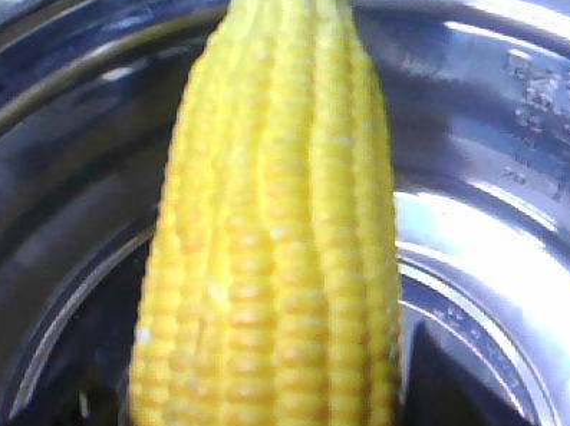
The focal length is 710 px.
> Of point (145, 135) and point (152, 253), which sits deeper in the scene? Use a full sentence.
In this photo, of point (145, 135) and point (152, 253), the more distant one is point (145, 135).
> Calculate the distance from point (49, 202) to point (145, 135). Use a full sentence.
Measured point to point, point (49, 202) and point (145, 135) are 3.4 cm apart.
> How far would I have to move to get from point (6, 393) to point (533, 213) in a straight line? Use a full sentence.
The real-world distance between point (6, 393) and point (533, 213) is approximately 16.1 cm.
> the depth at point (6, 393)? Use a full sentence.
Point (6, 393) sits 19.8 cm from the camera.
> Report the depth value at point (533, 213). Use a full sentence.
The depth at point (533, 213) is 21.3 cm.
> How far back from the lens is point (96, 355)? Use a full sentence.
Measured from the camera, point (96, 355) is 21.7 cm away.
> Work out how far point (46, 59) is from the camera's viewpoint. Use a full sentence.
From the lens, point (46, 59) is about 18.5 cm away.
